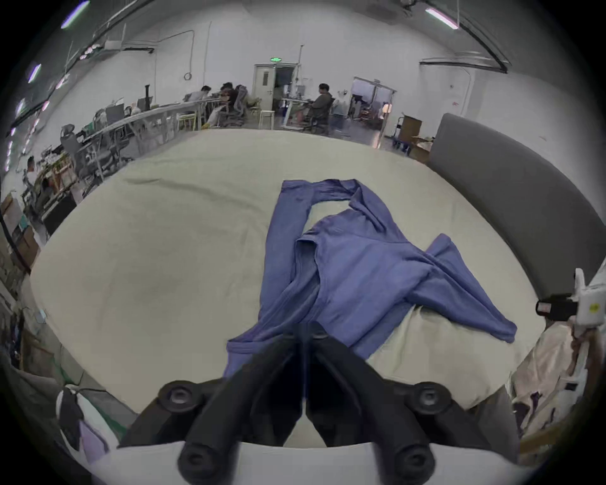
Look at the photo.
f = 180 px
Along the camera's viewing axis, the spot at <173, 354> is 0.169 m out.
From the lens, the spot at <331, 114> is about 4.755 m away.
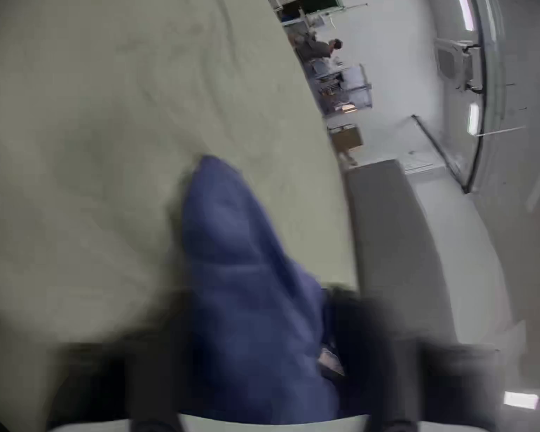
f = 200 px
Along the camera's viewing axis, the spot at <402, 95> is 5.261 m out.
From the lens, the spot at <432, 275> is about 0.777 m away.
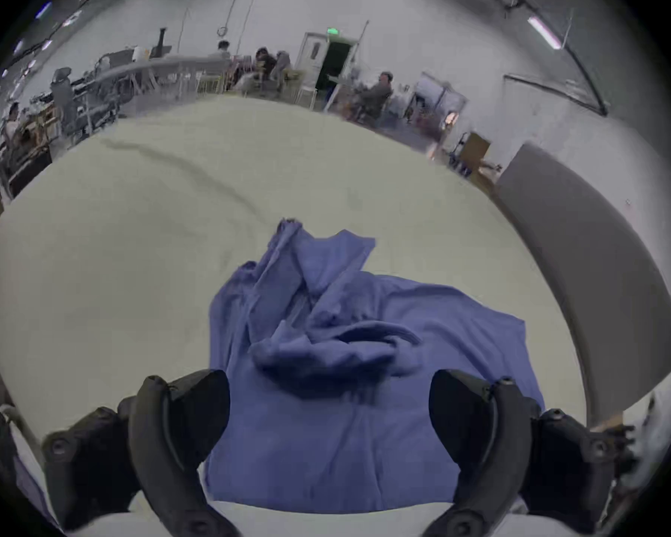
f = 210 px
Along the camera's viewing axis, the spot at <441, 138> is 5.618 m out.
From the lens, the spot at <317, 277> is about 0.248 m away.
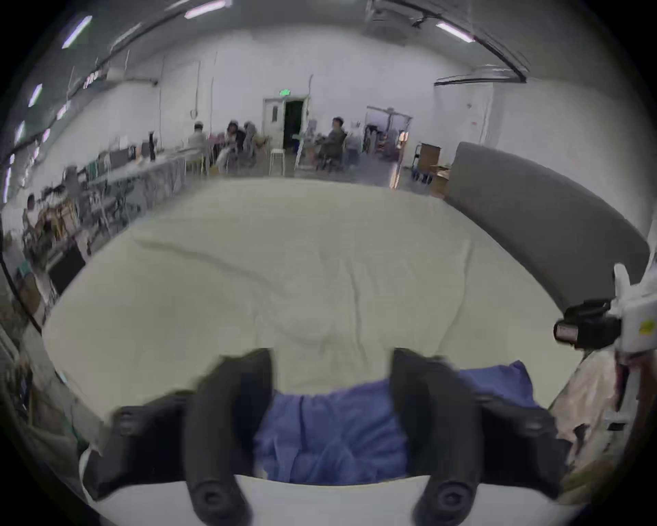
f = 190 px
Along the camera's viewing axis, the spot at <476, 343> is 0.334 m out.
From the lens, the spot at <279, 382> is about 0.268 m away.
